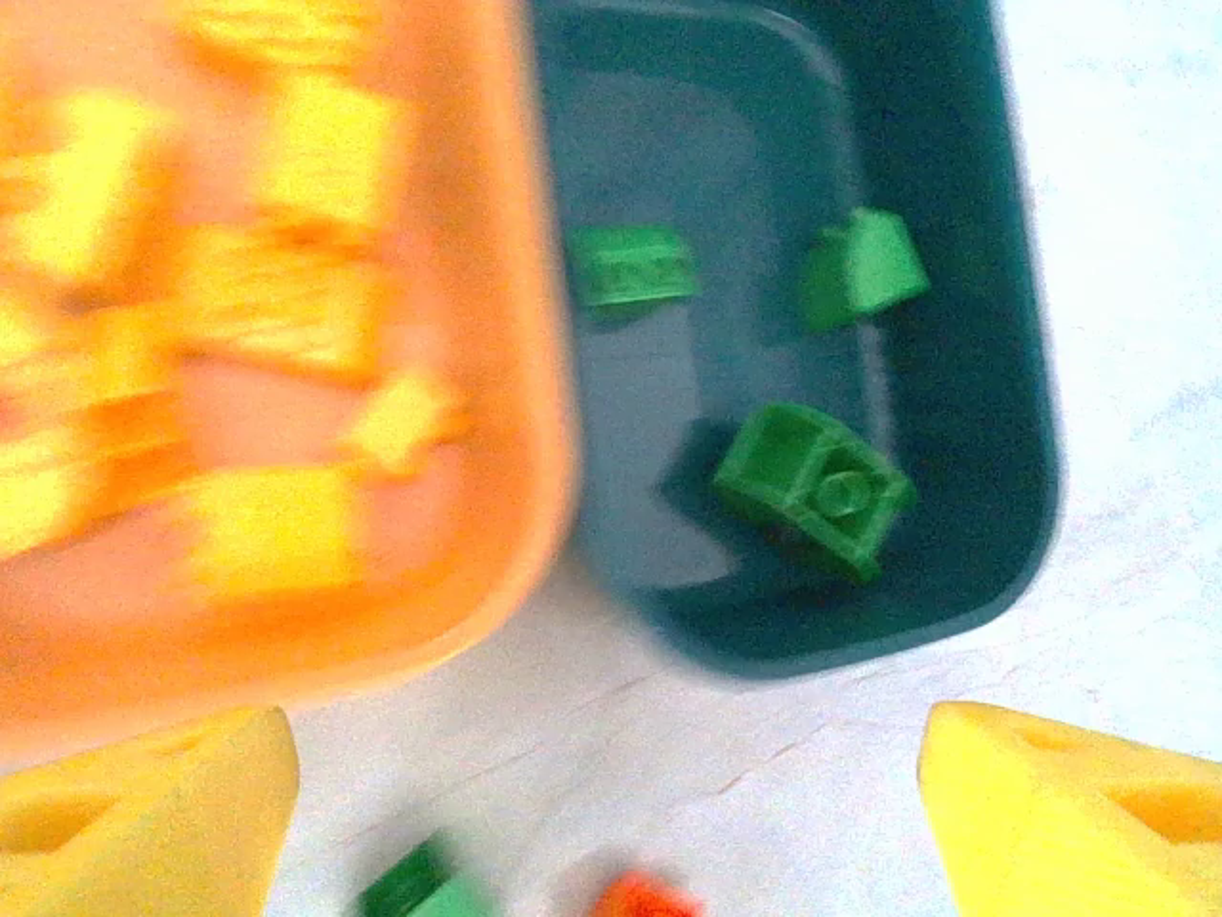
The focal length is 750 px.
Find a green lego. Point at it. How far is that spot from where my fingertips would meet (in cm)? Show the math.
Where the fingertips would meet: pixel (606, 744), depth ≈ 9.3 cm
Green lego: pixel (863, 266), depth ≈ 25.9 cm
Ahead = object depth − fingertip depth = 25.9 − 9.3 = 16.6 cm
Right of the fingertips ≈ 9.1 cm
Down from the fingertips ≈ -10.3 cm
Distance = √(ahead² + right² + down²) = √(16.6² + 9.1² + (-10.3)²) = 21.6 cm
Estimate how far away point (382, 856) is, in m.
0.222
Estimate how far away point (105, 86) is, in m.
0.208
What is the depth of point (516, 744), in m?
0.238
